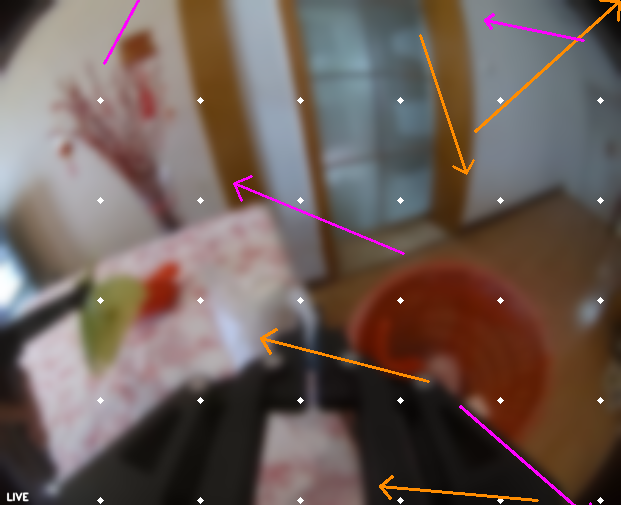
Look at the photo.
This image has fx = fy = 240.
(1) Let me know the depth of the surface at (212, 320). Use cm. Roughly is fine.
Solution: 29 centimetres
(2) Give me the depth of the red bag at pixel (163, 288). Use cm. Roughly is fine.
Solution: 31 centimetres
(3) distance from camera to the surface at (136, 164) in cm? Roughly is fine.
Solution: 46 centimetres
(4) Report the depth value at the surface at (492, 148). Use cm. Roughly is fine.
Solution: 116 centimetres
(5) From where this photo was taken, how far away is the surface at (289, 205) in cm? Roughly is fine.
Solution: 103 centimetres
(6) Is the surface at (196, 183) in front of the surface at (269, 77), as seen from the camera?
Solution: no
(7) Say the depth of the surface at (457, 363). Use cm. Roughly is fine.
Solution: 36 centimetres
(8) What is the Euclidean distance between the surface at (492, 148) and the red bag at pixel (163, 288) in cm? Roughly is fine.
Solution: 189 centimetres
